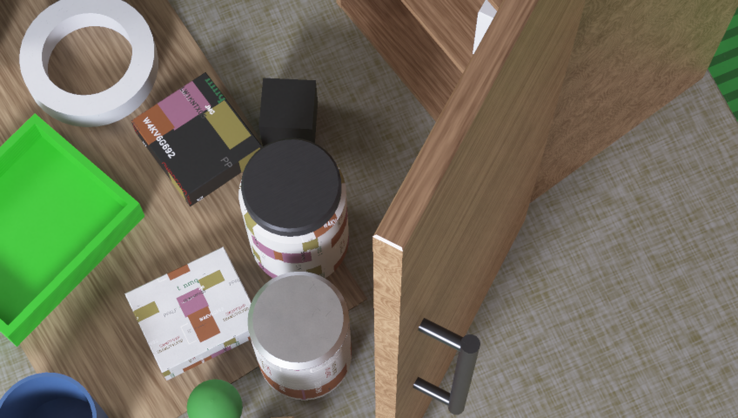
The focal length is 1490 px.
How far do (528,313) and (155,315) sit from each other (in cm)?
29.7

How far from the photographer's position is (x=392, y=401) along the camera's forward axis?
2.957 feet

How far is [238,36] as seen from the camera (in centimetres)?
128.0

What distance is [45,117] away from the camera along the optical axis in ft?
4.111

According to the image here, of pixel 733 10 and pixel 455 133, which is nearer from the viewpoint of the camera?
pixel 455 133

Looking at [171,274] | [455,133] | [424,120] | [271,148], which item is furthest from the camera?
[424,120]

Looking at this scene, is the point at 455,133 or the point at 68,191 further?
the point at 68,191

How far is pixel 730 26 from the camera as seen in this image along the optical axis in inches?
90.03

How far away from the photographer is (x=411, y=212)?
62.7cm

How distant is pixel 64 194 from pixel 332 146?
224mm

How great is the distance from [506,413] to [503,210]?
0.243 meters

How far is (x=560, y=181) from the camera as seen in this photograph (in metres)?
1.233

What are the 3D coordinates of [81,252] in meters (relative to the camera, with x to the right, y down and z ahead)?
(-0.228, 0.035, 1.180)

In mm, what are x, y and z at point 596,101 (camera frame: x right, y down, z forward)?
(168, -79, 1099)

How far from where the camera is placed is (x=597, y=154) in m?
1.241

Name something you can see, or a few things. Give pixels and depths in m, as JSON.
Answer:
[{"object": "can", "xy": [300, 334], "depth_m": 1.075}, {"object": "box", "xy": [192, 313], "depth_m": 1.165}]

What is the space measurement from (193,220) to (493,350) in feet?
0.876

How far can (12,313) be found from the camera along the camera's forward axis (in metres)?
1.192
